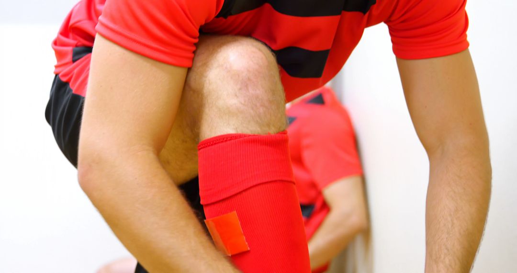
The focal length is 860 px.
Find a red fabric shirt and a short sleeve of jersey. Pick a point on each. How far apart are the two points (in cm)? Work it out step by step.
Red fabric shirt: pixel (320, 151), depth: about 221.1 cm
Short sleeve of jersey: pixel (330, 148), depth: about 221.2 cm
Difference in the image plane: about 2.7 cm
Depth difference = 221.2 - 221.1 = 0.1 cm
Total distance = sqrt(difference in the image plane^2 + depth difference^2) = sqrt(2.7^2 + 0.1^2) = 2.7 cm
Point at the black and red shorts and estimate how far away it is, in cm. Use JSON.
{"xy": [71, 119], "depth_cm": 131.5}
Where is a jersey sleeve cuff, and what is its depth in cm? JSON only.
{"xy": [144, 45], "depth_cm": 106.1}
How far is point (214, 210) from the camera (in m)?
1.059
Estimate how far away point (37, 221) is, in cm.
229.9
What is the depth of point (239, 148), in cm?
103.9
